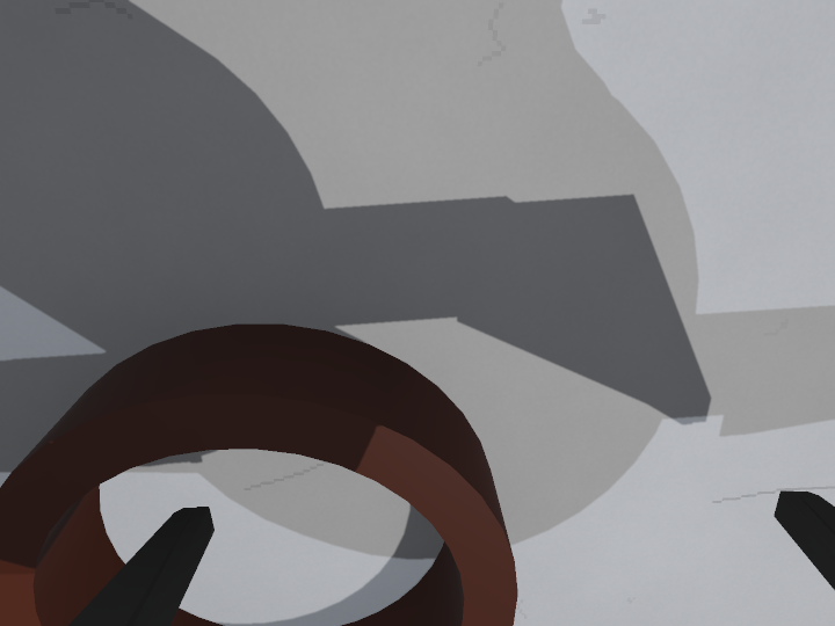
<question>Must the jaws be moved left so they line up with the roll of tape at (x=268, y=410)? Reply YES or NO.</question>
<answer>YES</answer>
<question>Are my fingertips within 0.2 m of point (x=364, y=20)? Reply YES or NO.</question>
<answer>YES</answer>
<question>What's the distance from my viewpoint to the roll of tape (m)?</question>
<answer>0.082 m</answer>
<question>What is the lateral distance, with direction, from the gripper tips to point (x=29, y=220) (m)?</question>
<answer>left by 0.079 m</answer>
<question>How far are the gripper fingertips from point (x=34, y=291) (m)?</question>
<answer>0.091 m</answer>
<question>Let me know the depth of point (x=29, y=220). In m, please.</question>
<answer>0.092 m</answer>
